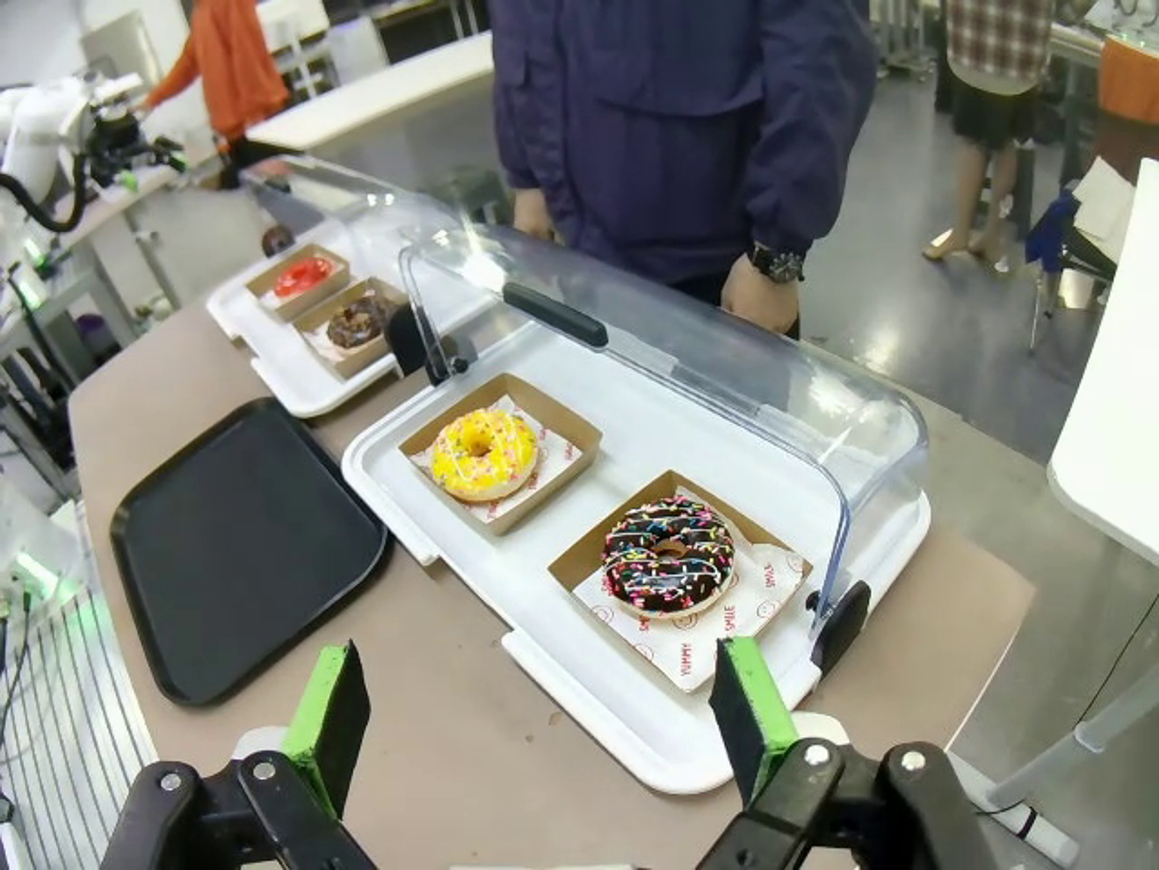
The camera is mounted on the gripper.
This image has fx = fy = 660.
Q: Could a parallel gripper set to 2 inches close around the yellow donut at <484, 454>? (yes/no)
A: no
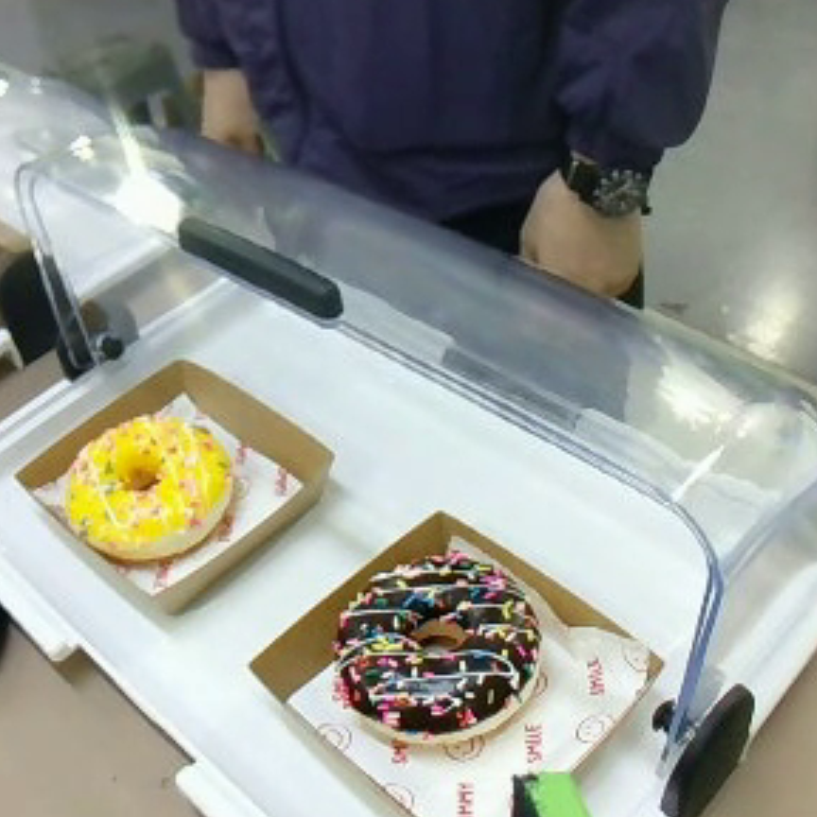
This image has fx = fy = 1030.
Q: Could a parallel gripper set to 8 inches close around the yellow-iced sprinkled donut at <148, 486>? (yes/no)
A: yes
